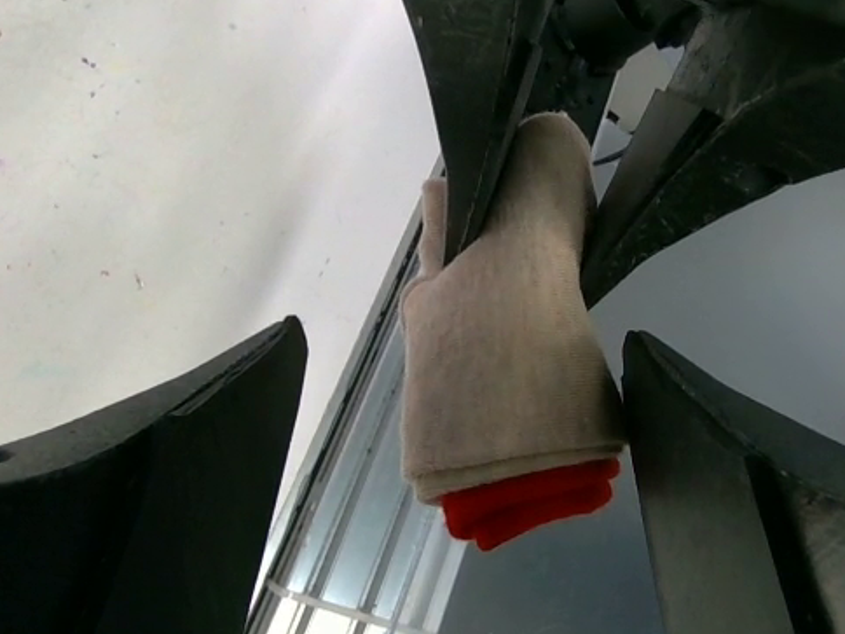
fingertip-to-beige fabric @ (510, 392) distance (mm) ... 24
